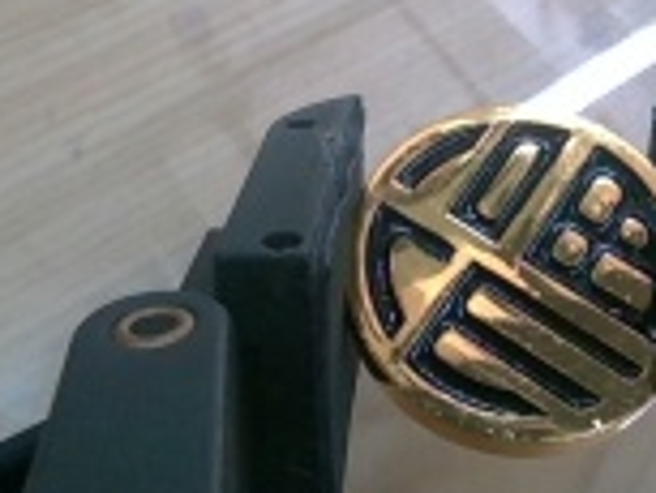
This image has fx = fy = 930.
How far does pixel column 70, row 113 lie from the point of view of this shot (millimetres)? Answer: Somewhere near 166 mm.
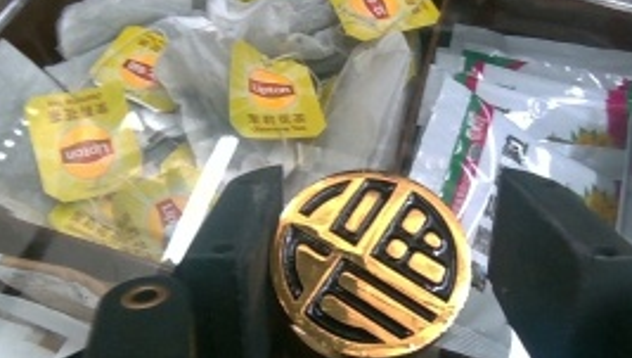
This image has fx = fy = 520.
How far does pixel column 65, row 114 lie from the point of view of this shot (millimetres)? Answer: Somewhere near 155 mm.
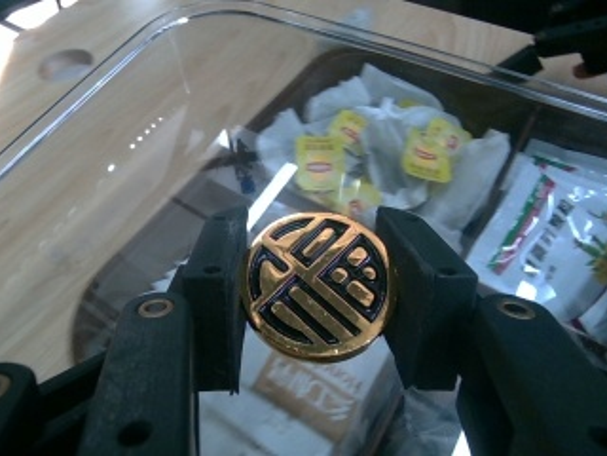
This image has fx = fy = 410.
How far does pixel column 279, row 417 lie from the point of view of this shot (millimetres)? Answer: Somewhere near 169 mm.
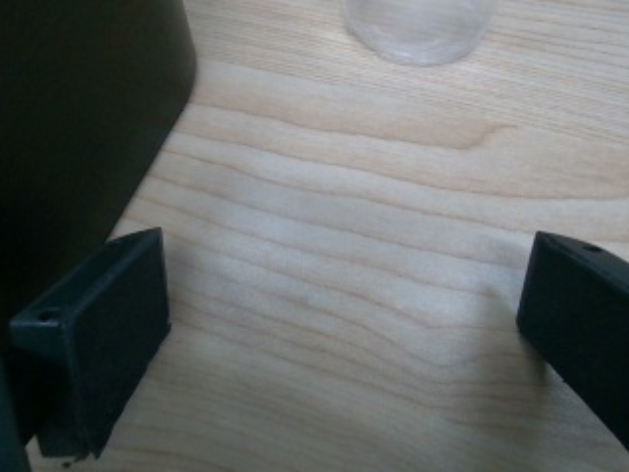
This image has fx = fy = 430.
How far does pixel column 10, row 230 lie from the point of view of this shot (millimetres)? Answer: Somewhere near 76 mm.
